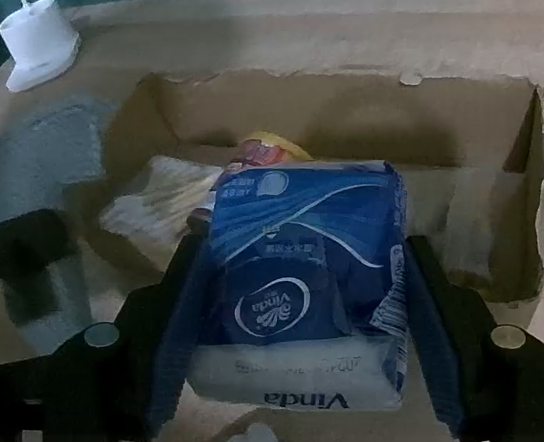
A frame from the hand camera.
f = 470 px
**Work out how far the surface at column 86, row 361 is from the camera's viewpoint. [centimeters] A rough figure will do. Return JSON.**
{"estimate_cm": 8}

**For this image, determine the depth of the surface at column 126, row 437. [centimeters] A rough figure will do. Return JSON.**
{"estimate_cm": 7}

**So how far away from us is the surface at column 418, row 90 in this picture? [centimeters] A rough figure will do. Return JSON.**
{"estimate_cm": 24}

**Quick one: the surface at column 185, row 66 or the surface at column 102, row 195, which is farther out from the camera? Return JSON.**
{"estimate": "surface at column 185, row 66"}

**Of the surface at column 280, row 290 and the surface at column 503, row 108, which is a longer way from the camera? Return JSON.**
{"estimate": "surface at column 503, row 108"}

